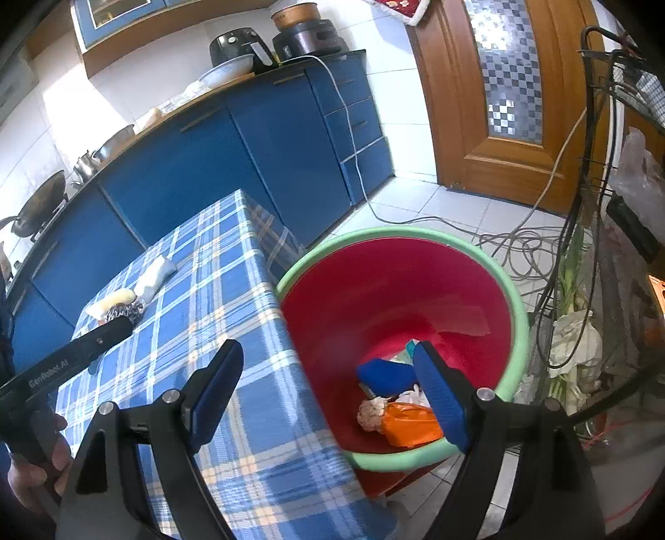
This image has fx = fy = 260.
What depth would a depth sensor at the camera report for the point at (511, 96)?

It's about 623 mm away.

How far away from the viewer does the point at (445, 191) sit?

1182 mm, roughly.

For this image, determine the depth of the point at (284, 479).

Around 117 mm.

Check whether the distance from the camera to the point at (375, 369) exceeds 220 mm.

yes

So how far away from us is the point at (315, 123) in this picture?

Approximately 918 mm.

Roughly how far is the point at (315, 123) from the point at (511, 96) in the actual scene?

roughly 835 mm

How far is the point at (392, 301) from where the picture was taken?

Its depth is about 349 mm.

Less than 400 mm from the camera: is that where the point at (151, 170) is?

no

